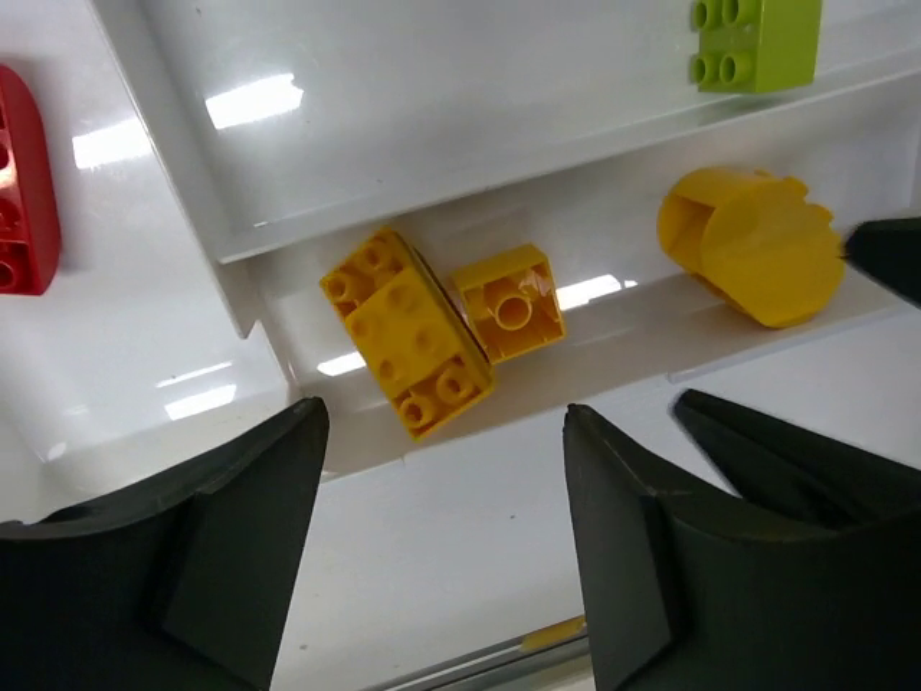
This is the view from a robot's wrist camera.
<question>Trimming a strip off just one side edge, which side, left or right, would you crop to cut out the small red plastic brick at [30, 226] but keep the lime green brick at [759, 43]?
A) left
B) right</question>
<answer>A</answer>
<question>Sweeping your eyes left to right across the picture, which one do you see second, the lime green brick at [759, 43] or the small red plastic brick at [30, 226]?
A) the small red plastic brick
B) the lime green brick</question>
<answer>B</answer>
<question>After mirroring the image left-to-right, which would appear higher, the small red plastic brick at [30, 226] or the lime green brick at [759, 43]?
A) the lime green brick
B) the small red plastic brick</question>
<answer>A</answer>
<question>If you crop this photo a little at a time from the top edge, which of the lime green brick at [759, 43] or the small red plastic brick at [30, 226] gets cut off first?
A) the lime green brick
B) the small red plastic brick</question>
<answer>A</answer>
